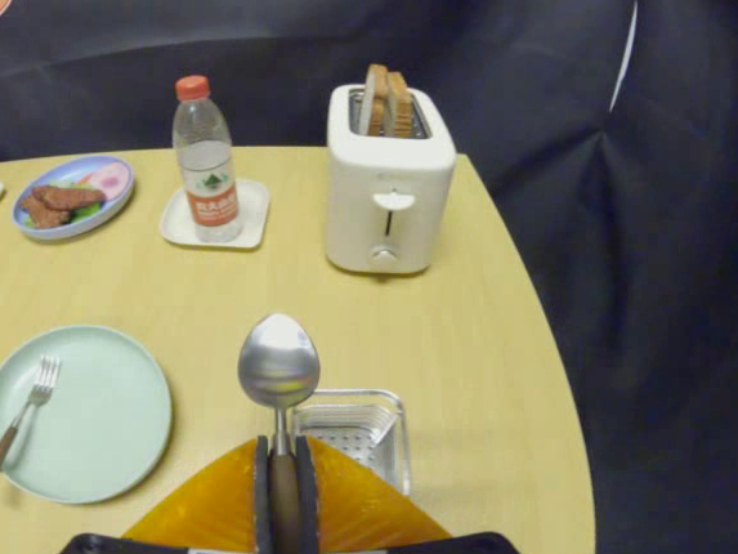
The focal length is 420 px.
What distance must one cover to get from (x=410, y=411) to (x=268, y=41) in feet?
2.295

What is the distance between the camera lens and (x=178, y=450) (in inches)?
12.11

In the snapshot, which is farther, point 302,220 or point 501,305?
point 302,220

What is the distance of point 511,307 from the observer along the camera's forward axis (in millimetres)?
477

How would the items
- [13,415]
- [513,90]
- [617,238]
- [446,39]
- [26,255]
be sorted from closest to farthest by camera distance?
[13,415] < [26,255] < [446,39] < [513,90] < [617,238]

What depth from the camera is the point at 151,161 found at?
61.6cm

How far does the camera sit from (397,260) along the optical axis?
46.0 centimetres

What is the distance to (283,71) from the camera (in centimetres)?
66.2

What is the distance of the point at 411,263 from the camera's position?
47.1 cm

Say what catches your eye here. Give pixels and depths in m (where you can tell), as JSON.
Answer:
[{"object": "toaster", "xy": [389, 183], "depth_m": 0.384}, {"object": "fork", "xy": [19, 421], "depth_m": 0.269}, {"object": "spoon", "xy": [278, 365]}, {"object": "water bottle", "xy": [205, 160]}, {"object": "plate", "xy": [97, 421], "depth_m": 0.303}, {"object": "wire cutlery holder", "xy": [357, 430]}]

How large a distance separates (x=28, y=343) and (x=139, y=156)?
1.510 feet

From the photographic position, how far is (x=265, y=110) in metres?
0.716

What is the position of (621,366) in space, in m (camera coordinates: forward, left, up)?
(0.821, -0.609, -0.240)

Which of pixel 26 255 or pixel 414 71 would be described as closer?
pixel 26 255

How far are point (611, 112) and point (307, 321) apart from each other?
85.5cm

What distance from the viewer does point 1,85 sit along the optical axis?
51.9 cm

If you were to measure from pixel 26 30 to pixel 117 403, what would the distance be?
83.3cm

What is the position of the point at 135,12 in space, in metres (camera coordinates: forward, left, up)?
(0.508, 0.391, 0.556)
